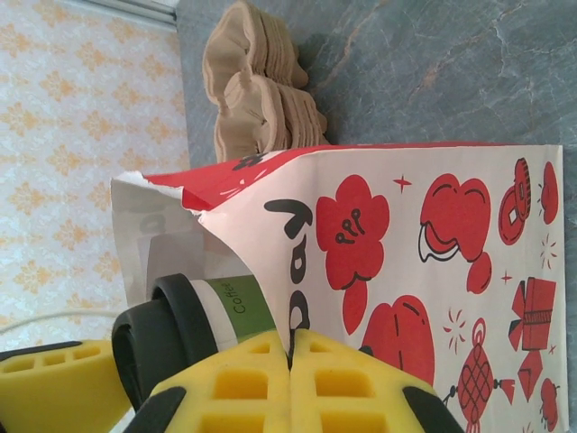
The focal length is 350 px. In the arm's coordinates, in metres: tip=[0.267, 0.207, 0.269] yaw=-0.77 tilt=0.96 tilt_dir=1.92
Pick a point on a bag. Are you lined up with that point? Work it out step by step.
Bag: pixel (416, 253)
Going straight down, the gripper lands at: (569, 245)
Error right in the picture ≈ -0.011 m
Error up in the picture ≈ 0.014 m, after correcting for the viewing angle (in raw pixels, the point is below the landing spot)
Picture right, in the arm's axes = (cos(yaw), sin(yaw)) = (cos(-0.77), sin(-0.77)) = (0.718, -0.696)
Picture up, in the arm's axes = (-sin(yaw), cos(yaw)) = (0.696, 0.718)
Move = error right × picture right + error up × picture up = -0.011 × (0.718, -0.696) + 0.014 × (0.696, 0.718) = (0.002, 0.018) m
Goal = tip + move = (0.267, 0.207) + (0.002, 0.018) = (0.269, 0.225) m
Distance to move = √(0.002² + 0.018²) = 0.018 m
Lined up (within 0.02 m)? 0.018 < 0.02, so yes
